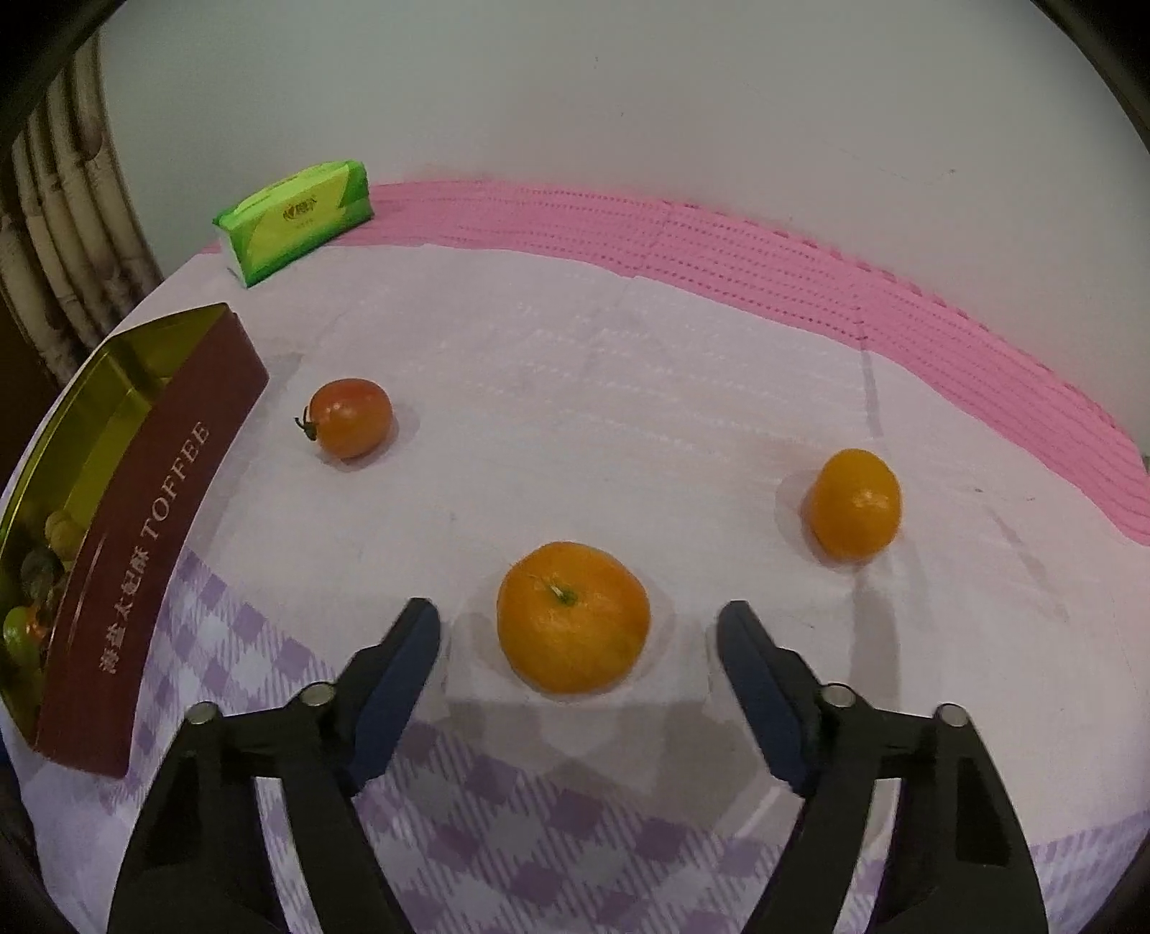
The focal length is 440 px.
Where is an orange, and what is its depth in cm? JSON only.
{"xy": [573, 614], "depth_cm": 10.1}
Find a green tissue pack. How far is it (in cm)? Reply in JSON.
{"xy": [293, 215], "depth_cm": 25.4}
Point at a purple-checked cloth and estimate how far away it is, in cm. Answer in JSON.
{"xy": [481, 844], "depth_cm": 9.1}
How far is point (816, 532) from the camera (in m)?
0.141
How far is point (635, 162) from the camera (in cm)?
29.7
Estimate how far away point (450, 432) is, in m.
0.171
